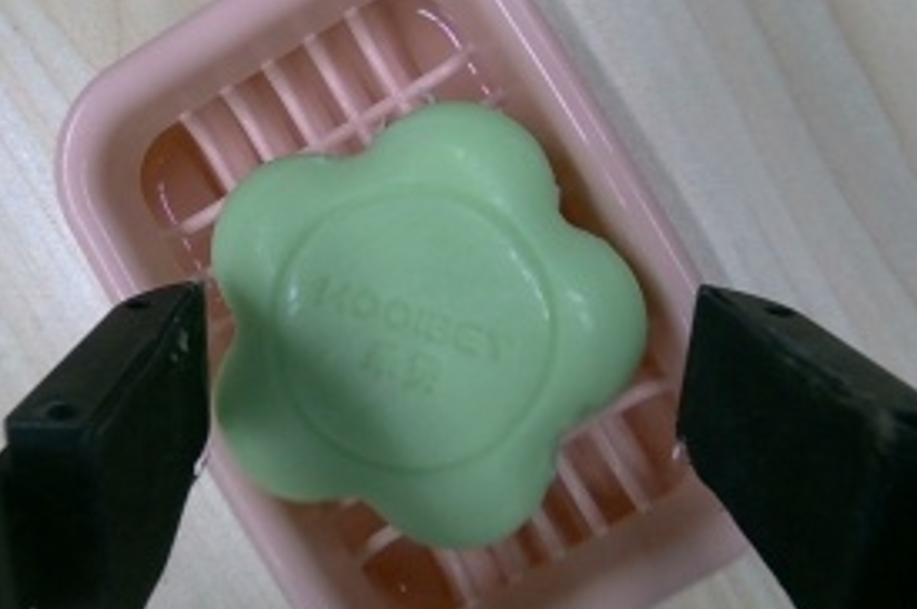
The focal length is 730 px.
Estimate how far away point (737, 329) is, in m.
0.08
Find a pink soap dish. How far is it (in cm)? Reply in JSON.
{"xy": [386, 25], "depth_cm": 12.9}
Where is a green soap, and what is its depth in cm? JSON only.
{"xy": [440, 316], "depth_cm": 9.8}
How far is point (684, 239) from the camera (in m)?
0.15
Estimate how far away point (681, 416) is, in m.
0.10
